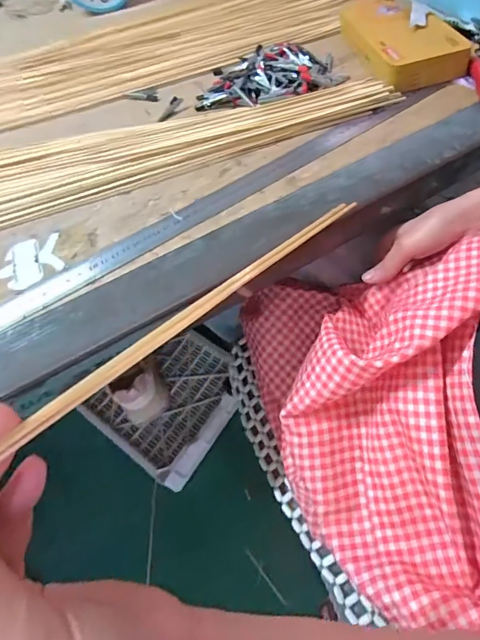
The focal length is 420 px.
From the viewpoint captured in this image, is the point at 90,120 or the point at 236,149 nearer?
the point at 236,149

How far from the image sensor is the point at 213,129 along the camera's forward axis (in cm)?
44.1

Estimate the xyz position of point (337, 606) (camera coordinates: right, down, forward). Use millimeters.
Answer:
(100, 256, 461)

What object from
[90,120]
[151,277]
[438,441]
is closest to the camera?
[438,441]

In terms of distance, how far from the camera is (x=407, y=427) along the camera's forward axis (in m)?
0.347

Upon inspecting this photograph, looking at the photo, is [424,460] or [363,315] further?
[363,315]

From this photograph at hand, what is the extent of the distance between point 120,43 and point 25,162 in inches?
9.53

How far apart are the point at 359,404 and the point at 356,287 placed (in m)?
0.118

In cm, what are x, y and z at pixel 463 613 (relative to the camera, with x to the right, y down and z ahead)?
(15.3, 18.7, 31.0)

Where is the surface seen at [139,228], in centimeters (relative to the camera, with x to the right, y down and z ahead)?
(-9.2, -9.3, 40.7)

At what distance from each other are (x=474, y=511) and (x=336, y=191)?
0.915ft

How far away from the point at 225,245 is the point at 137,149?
17.3 cm

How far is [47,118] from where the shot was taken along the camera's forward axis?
0.523m

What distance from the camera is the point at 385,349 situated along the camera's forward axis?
34.6 centimetres

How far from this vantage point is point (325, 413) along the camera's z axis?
0.391 m

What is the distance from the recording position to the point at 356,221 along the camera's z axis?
36.9cm

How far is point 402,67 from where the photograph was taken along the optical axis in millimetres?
385

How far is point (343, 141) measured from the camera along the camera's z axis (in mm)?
402

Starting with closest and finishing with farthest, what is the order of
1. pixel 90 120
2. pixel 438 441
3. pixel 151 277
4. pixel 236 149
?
pixel 438 441
pixel 151 277
pixel 236 149
pixel 90 120

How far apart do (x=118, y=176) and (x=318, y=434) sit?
12.50 inches

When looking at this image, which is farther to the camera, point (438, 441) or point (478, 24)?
point (478, 24)

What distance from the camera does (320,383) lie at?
0.361 metres

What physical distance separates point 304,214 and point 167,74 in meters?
0.325
